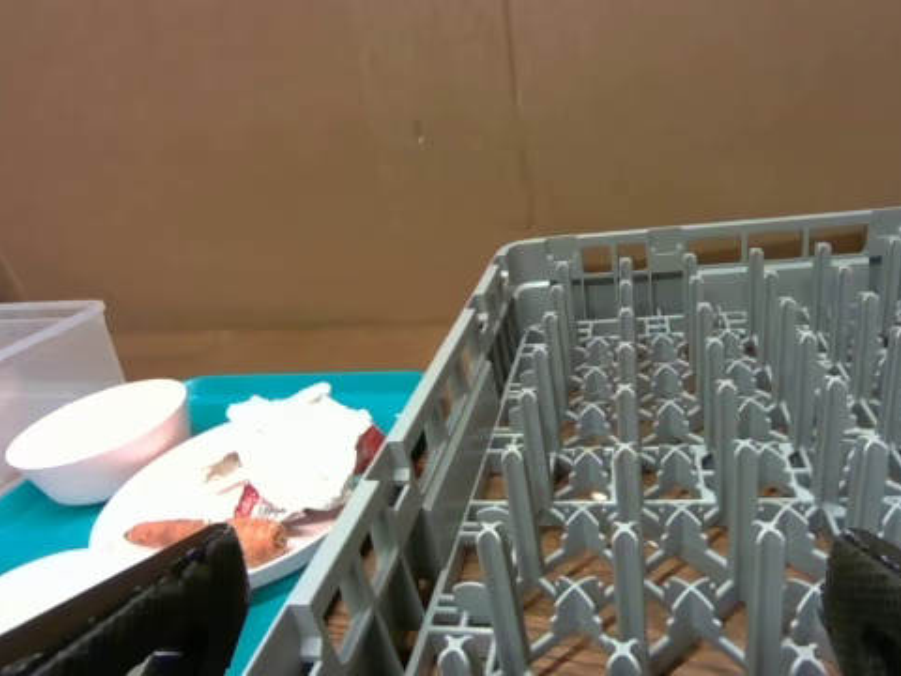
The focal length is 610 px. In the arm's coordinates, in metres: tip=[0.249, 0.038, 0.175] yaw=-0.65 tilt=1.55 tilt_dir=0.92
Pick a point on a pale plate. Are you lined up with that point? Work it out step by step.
Pale plate: at (166, 494)
Spot straight below the gripper: below the image
Error right in the image ≈ -0.288 m
Error up in the image ≈ 0.268 m
Image right, in the arm's axes = (cos(yaw), sin(yaw)) = (cos(-0.65), sin(-0.65)) = (0.796, -0.605)
Image up, in the arm's axes = (-sin(yaw), cos(yaw)) = (0.605, 0.796)
Move = error right * image right + error up * image up = -0.288 * (0.796, -0.605) + 0.268 * (0.605, 0.796) = (-0.067, 0.388) m
New position = tip + move = (0.249, 0.038) + (-0.067, 0.388) = (0.182, 0.426) m
Distance to move = sqrt((-0.067)^2 + 0.388^2) = 0.394 m
Lined up (within 0.02 m)? 0.394 >= 0.02, so no
